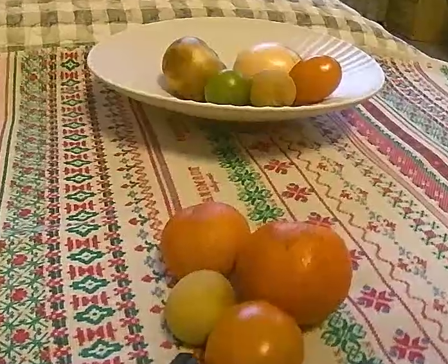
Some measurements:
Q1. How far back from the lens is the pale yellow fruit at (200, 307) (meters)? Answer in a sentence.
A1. The pale yellow fruit at (200, 307) is at a depth of 0.156m.

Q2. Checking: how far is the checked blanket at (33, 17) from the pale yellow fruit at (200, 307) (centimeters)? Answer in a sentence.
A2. distance from the checked blanket at (33, 17) to the pale yellow fruit at (200, 307) is roughly 30.9cm

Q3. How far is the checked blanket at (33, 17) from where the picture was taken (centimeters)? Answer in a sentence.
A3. The distance from the camera to the checked blanket at (33, 17) is 35.7cm.

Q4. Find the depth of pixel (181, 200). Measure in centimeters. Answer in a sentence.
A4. From the lens, pixel (181, 200) is about 23.6cm away.

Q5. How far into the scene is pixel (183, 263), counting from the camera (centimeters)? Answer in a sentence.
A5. Pixel (183, 263) sits 17.7cm from the camera.

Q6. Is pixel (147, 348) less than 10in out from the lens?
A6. Yes.

